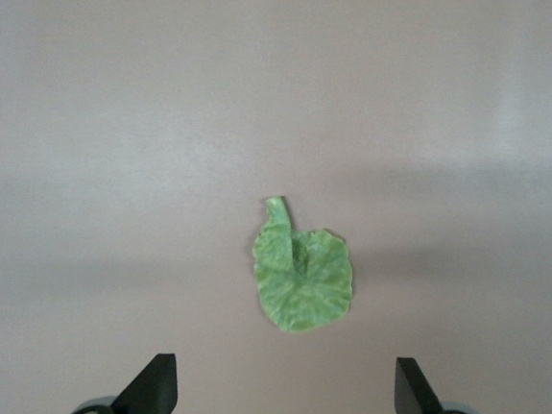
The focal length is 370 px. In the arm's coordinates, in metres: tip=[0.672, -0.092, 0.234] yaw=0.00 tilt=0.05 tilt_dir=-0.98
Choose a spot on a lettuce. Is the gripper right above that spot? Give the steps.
Lettuce: pixel (301, 280)
Where the gripper would land: (294, 265)
Offset right in the picture ≈ 0.007 m
Offset up in the picture ≈ -0.017 m
Picture right, in the arm's axes = (cos(yaw), sin(yaw)) = (cos(0.00), sin(0.00)) = (1.000, 0.000)
Picture up, in the arm's axes = (-sin(yaw), cos(yaw)) = (0.000, 1.000)
Move = offset right × picture right + offset up × picture up = 0.007 × (1.000, 0.000) + (-0.017) × (0.000, 1.000) = (0.007, -0.017) m
Goal = tip + move = (0.672, -0.092) + (0.007, -0.017) = (0.679, -0.109) m
Distance to move = √(0.007² + (-0.017)²) = 0.018 m
Lined up (within 0.02 m)? 0.018 < 0.02, so yes
